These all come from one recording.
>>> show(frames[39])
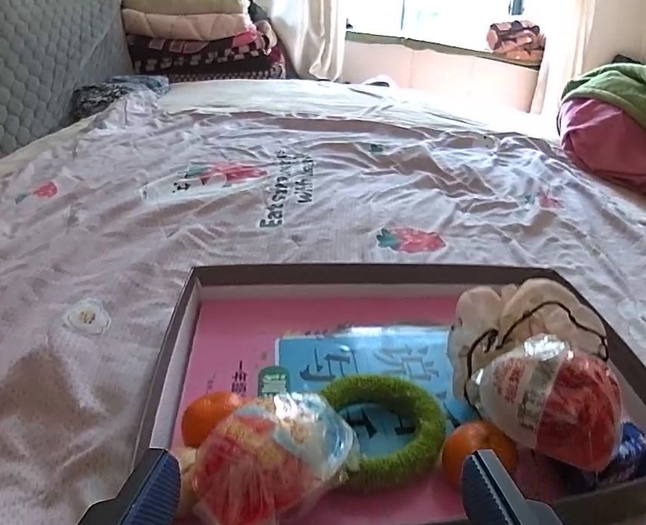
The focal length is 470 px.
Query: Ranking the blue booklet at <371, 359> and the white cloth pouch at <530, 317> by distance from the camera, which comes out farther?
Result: I think the blue booklet.
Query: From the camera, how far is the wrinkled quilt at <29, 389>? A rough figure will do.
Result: Roughly 25 cm.
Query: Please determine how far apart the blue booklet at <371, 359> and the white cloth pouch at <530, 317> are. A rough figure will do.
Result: Approximately 11 cm.
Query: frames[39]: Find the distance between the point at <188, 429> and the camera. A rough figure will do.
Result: Looks like 21 cm.
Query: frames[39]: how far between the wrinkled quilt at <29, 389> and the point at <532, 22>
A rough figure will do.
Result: I get 328 cm.
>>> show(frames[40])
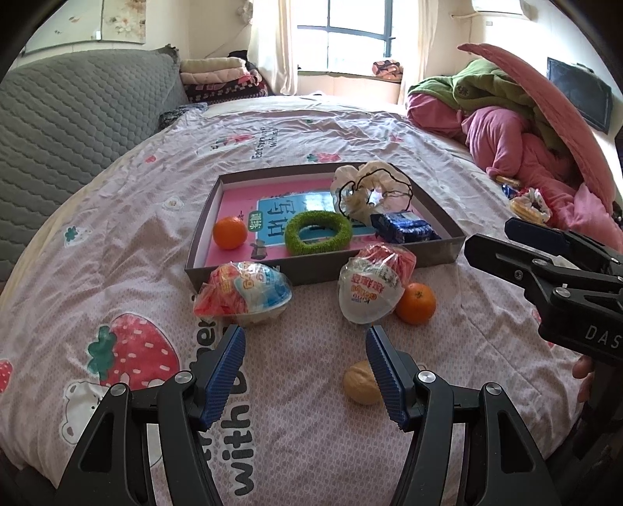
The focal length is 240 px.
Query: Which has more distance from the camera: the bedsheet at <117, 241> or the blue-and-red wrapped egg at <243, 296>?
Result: The bedsheet is more distant.
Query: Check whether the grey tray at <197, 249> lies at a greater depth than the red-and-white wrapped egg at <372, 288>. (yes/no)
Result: yes
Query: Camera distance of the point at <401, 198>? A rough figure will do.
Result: The depth is 29 cm.
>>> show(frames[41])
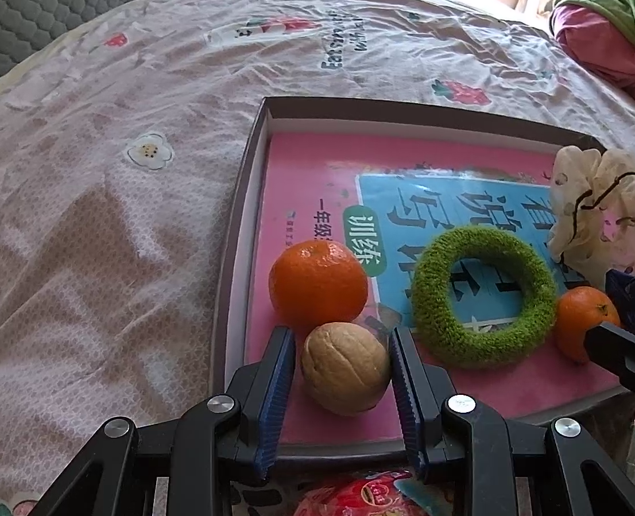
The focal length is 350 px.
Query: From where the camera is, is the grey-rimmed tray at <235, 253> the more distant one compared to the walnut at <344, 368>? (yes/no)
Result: yes
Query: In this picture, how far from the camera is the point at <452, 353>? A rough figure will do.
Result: About 13 cm.
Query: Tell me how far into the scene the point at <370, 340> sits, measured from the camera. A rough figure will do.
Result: I'd say 11 cm.
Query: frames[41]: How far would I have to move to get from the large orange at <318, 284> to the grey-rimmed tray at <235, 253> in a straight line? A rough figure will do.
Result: Close to 4 cm.
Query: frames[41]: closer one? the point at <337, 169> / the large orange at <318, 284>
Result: Should be the large orange at <318, 284>.
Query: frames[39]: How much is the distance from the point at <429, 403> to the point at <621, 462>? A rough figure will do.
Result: It's about 11 cm.
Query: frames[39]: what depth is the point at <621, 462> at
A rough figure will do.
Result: I'd say 19 cm.
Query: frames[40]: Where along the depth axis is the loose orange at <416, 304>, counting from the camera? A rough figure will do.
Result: Looks like 18 cm.
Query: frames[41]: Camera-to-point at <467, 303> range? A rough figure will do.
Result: Close to 16 cm.
